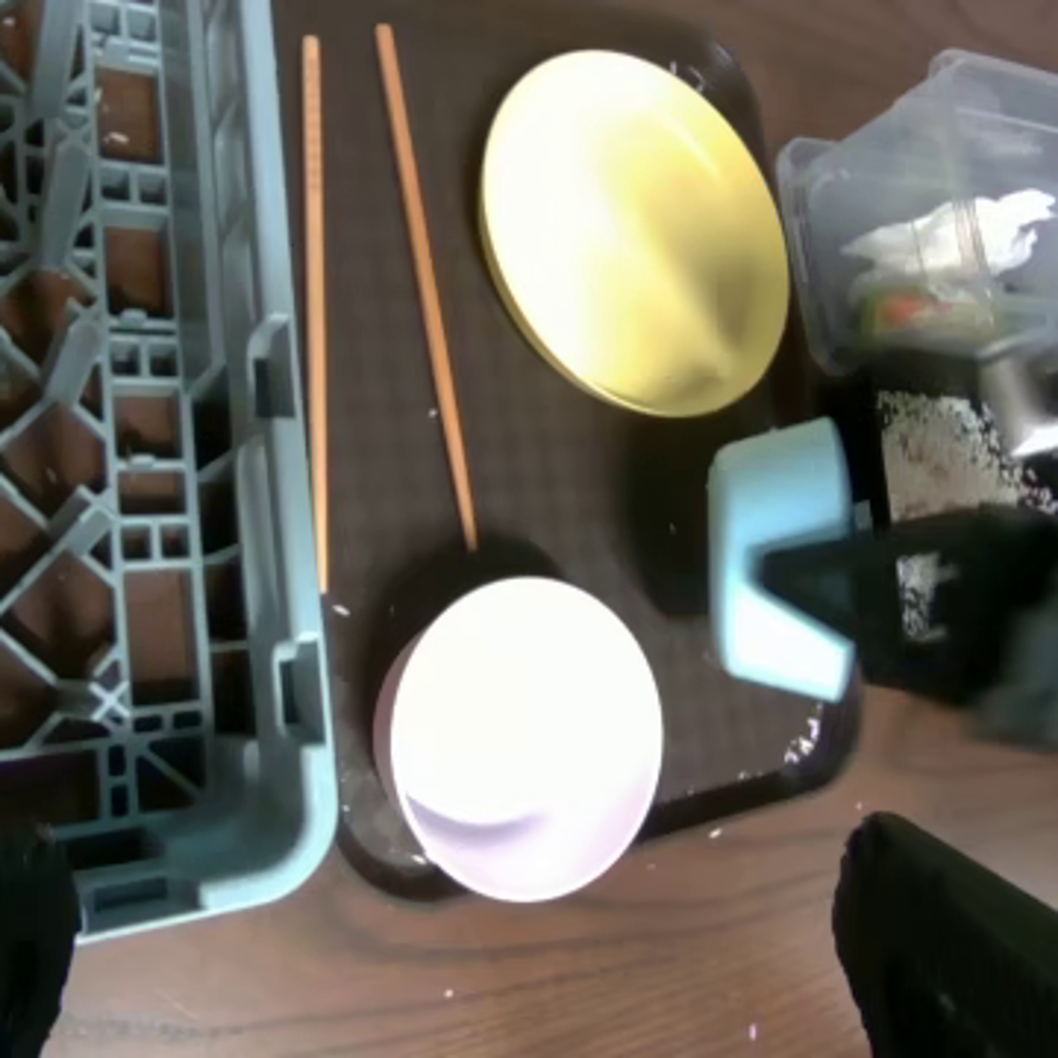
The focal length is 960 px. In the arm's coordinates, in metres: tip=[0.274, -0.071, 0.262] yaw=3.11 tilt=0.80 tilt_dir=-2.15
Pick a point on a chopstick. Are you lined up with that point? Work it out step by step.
Chopstick: at (451, 430)
Going straight down, the gripper lands at: (76, 764)
Gap right in the image ~ 0.143 m
Gap up in the image ~ 0.140 m
Image right, in the arm's axes = (cos(yaw), sin(yaw)) = (cos(3.11), sin(3.11)) = (-1.000, 0.032)
Image up, in the arm's axes = (-sin(yaw), cos(yaw)) = (-0.032, -1.000)
Move = gap right * image right + gap up * image up = 0.143 * (-1.000, 0.032) + 0.140 * (-0.032, -1.000) = (-0.147, -0.135) m
Target = tip + move = (0.274, -0.071) + (-0.147, -0.135) = (0.127, -0.206) m
Length of the move = sqrt((-0.147)**2 + (-0.135)**2) = 0.200 m
Lined up (within 0.02 m)? 0.200 >= 0.02, so no
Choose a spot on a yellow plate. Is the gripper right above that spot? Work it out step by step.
Yellow plate: at (627, 204)
Going straight down, the gripper lands at: (76, 764)
Gap right in the image ~ 0.239 m
Gap up in the image ~ 0.272 m
Image right, in the arm's axes = (cos(yaw), sin(yaw)) = (cos(3.11), sin(3.11)) = (-1.000, 0.032)
Image up, in the arm's axes = (-sin(yaw), cos(yaw)) = (-0.032, -1.000)
Move = gap right * image right + gap up * image up = 0.239 * (-1.000, 0.032) + 0.272 * (-0.032, -1.000) = (-0.248, -0.264) m
Target = tip + move = (0.274, -0.071) + (-0.248, -0.264) = (0.026, -0.335) m
Length of the move = sqrt((-0.248)**2 + (-0.264)**2) = 0.362 m
Lined up (within 0.02 m)? 0.362 >= 0.02, so no
